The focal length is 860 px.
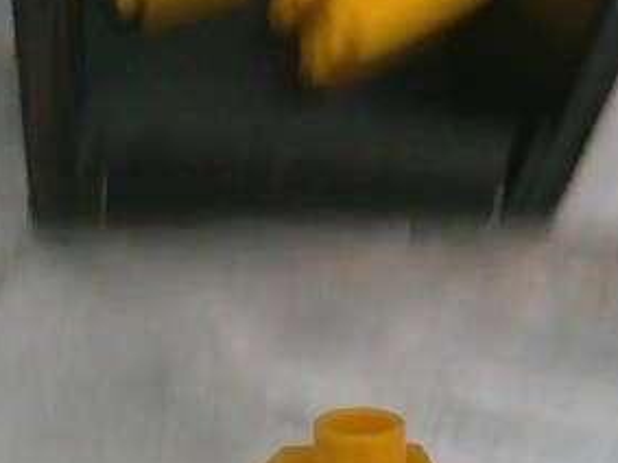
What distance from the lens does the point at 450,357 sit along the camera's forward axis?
0.747 ft

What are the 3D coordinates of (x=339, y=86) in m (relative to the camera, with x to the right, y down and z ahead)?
(0.008, -0.038, 0.225)

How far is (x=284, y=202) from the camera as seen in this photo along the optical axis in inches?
7.20

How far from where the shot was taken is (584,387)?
9.28 inches

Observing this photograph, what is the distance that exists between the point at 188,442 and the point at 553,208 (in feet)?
0.337

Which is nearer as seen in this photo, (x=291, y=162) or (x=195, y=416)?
(x=291, y=162)

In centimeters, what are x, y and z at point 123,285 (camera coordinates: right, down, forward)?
(-4.6, 1.3, 21.0)

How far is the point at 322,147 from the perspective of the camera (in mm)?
179

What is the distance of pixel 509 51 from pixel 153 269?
10.2 cm

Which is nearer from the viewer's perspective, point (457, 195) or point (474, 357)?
point (457, 195)

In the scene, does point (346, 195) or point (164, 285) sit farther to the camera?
point (164, 285)

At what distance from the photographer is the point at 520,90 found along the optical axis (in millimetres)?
203

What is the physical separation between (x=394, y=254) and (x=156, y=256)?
0.063m

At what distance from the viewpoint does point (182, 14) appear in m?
0.219

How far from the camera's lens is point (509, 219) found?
0.199m

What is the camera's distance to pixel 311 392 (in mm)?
217

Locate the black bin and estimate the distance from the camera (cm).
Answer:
[53,33], 14.3 cm
